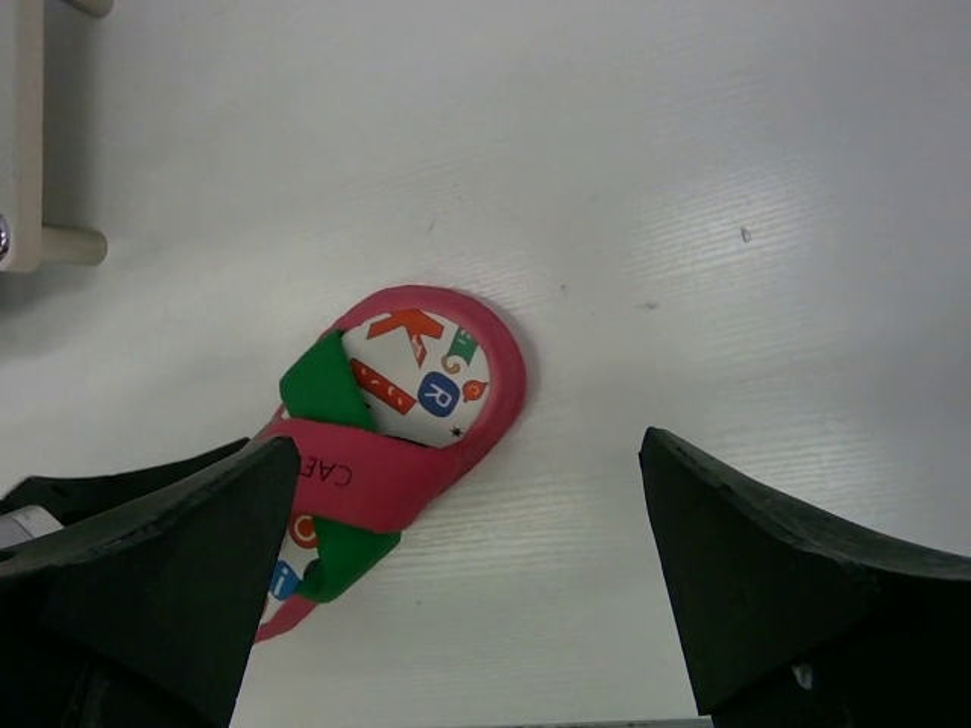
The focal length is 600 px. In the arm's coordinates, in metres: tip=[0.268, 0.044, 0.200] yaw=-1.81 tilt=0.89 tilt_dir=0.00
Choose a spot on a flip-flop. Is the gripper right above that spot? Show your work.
Flip-flop: pixel (405, 393)
Going straight down, the gripper lands at: (574, 396)
Offset right in the image ≈ -0.081 m
Offset up in the image ≈ 0.004 m
Image right, in the arm's axes = (cos(yaw), sin(yaw)) = (cos(-1.81), sin(-1.81)) = (-0.237, -0.972)
Image up, in the arm's axes = (-sin(yaw), cos(yaw)) = (0.972, -0.237)
Move = offset right × image right + offset up × image up = -0.081 × (-0.237, -0.972) + 0.004 × (0.972, -0.237) = (0.023, 0.078) m
Goal = tip + move = (0.268, 0.044) + (0.023, 0.078) = (0.291, 0.122) m
Distance to move = √(0.023² + 0.078²) = 0.081 m
Lined up (within 0.02 m)? 0.081 ≥ 0.02, so no
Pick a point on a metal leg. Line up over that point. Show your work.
Metal leg: pixel (79, 246)
Going straight down, the gripper lands at: (574, 396)
Offset right in the image ≈ -0.312 m
Offset up in the image ≈ 0.097 m
Image right, in the arm's axes = (cos(yaw), sin(yaw)) = (cos(-1.81), sin(-1.81)) = (-0.237, -0.972)
Image up, in the arm's axes = (-sin(yaw), cos(yaw)) = (0.972, -0.237)
Move = offset right × image right + offset up × image up = -0.312 × (-0.237, -0.972) + 0.097 × (0.972, -0.237) = (0.168, 0.280) m
Goal = tip + move = (0.268, 0.044) + (0.168, 0.280) = (0.436, 0.324) m
Distance to move = √(0.168² + 0.280²) = 0.327 m
Already lined up (within 0.02 m)? 0.327 ≥ 0.02, so no
